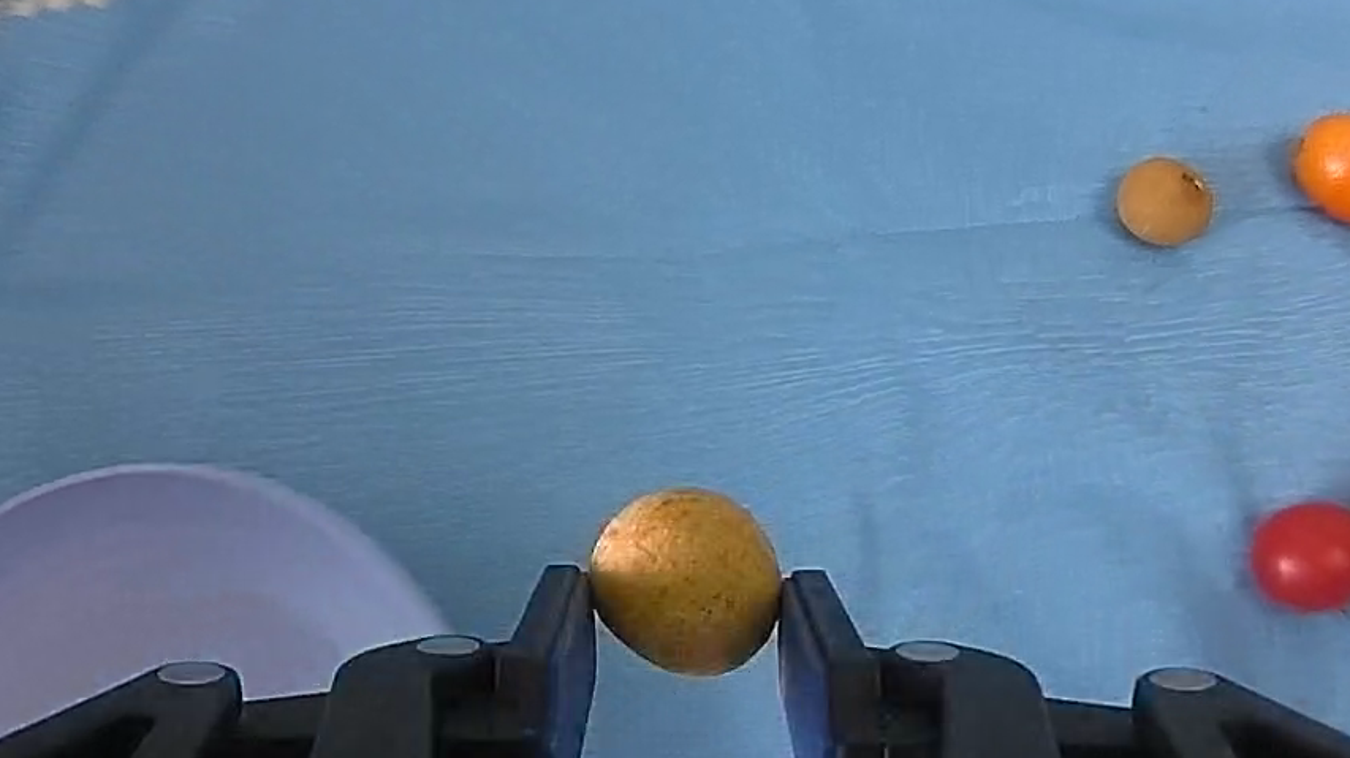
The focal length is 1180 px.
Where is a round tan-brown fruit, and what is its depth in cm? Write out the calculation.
Position in the image: (682, 581)
Opposite edges: (624, 645), (752, 517)
Size in pixels = √((752 − 624)² + (645 − 517)²) = 181 px
Physical size ≈ 2.1 cm
Distance = focal length × physical size / size in pixels = 1180 × 2.1 / 181 = 13.7 cm
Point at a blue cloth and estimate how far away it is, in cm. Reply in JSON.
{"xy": [568, 238], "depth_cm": 33.7}
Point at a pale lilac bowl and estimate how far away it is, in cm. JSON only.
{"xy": [94, 602], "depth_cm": 27.2}
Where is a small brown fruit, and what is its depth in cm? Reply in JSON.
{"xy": [1165, 203], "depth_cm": 31.4}
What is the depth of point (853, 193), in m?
0.34
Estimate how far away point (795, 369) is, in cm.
31.3
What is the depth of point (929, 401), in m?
0.30
